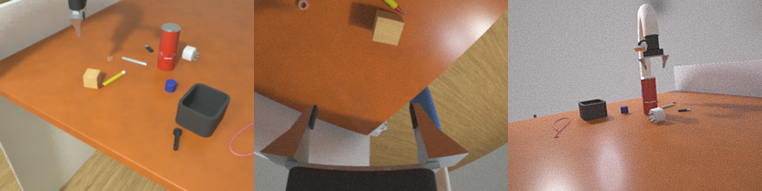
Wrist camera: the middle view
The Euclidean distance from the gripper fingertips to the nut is 0.19 meters.
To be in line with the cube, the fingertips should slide 0.03 meters to the right.
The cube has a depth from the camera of 0.20 meters.
